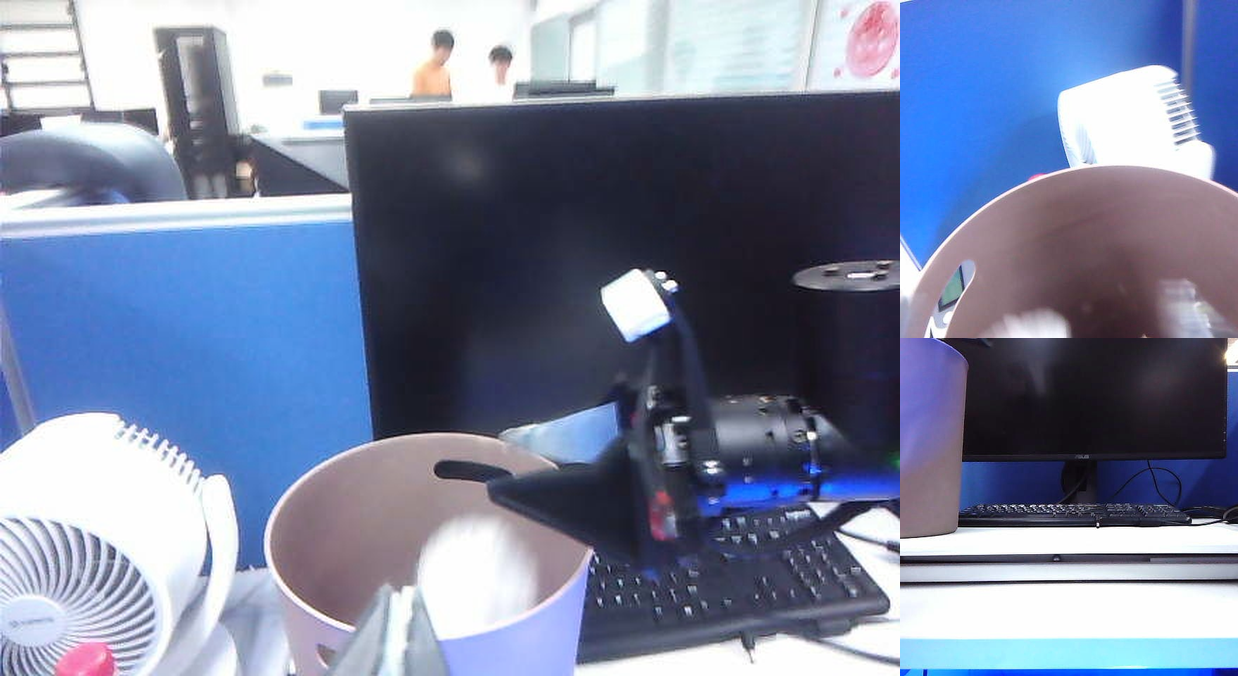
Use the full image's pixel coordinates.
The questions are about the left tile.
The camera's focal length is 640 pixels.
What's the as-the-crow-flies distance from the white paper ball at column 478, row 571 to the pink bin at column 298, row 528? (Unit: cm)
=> about 14.5 centimeters
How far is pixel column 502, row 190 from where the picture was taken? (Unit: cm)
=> about 54.1 centimeters
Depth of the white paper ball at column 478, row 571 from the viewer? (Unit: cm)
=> about 49.4 centimeters
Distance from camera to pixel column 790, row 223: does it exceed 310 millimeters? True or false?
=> true
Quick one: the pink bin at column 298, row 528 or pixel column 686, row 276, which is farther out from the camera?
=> pixel column 686, row 276
